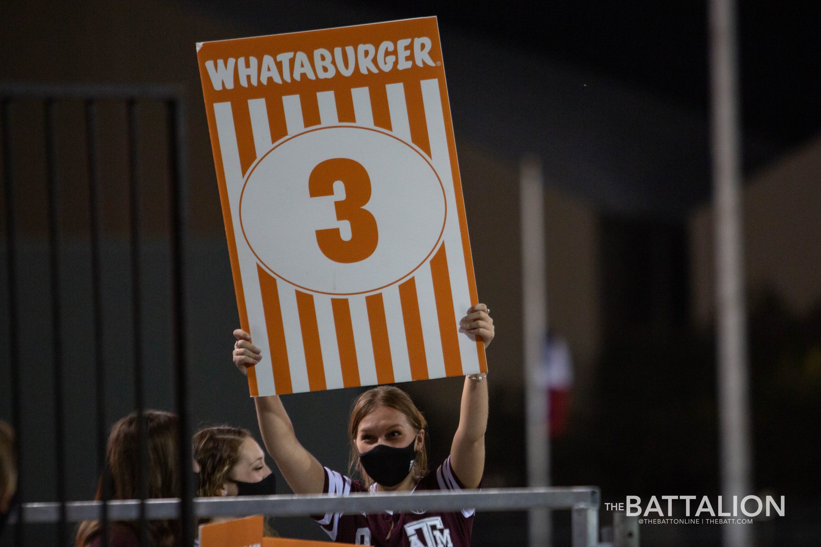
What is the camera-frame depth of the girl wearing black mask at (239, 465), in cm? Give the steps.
Opposite edges: (193, 469), (270, 469)
Actual size across the line of sight ≈ 19.4 cm
Size in pixels = 270 - 193 = 77 px
Focal length ≈ 8320 px
Depth = focal length × actual size / size in pixels = 8320 × 19.4 / 77 = 2096.2 cm
